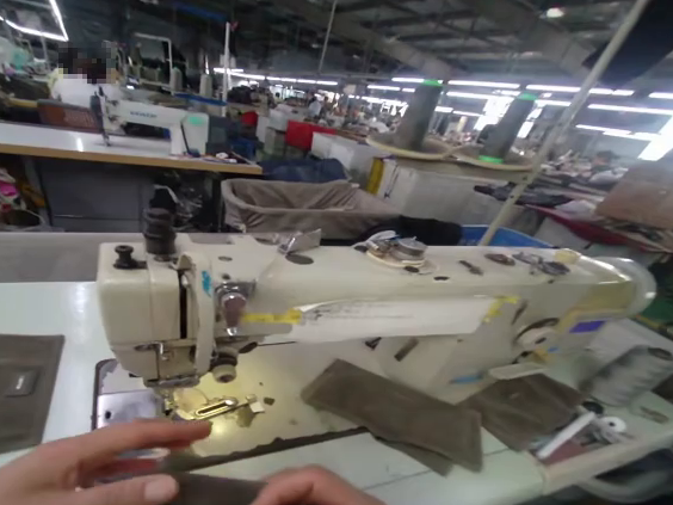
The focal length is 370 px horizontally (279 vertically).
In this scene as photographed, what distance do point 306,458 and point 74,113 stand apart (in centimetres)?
288.7

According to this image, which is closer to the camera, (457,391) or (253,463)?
(253,463)

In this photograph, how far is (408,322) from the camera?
1.045 ft

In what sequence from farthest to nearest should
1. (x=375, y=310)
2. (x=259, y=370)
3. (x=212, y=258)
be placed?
(x=259, y=370), (x=375, y=310), (x=212, y=258)

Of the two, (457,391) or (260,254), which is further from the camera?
(457,391)

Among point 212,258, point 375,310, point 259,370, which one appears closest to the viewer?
point 212,258

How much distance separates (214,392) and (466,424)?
0.915 ft

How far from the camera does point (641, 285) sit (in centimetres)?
47.5

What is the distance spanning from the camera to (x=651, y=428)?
0.460 m

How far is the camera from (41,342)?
1.220ft

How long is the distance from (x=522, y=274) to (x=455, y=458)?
245 millimetres

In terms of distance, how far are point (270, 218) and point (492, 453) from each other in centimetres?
115.0

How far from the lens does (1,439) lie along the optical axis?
0.247 metres

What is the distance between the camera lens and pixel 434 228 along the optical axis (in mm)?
1408

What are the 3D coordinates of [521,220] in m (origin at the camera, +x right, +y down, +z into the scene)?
(1.466, -0.300, 3.224)

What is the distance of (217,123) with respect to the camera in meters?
1.882

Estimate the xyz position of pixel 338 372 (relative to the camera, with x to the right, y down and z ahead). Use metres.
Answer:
(0.003, 0.181, 0.396)

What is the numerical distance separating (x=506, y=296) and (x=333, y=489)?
266 mm

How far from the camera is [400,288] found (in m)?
0.287

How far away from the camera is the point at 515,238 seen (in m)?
1.677

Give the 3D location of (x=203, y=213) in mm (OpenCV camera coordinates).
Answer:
(-700, -254, 2017)

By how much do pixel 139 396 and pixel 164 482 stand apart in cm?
21.1
